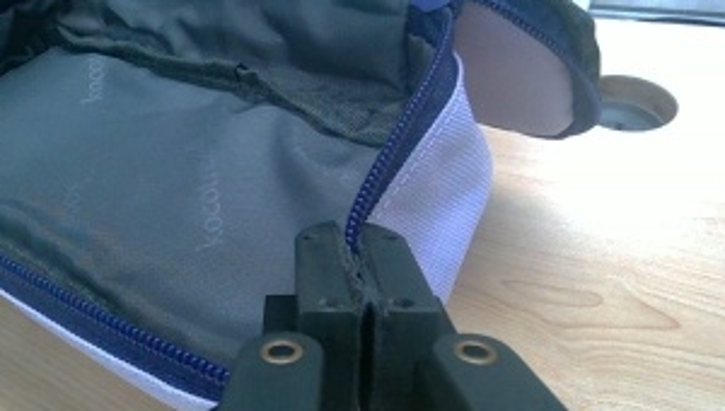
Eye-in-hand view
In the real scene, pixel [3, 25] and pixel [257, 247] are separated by 0.154 m, point to point.
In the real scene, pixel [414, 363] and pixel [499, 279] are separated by 0.149 m, point to point.
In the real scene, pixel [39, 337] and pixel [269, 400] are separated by 0.198 m, point to point.
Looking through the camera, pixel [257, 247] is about 0.145 m away.
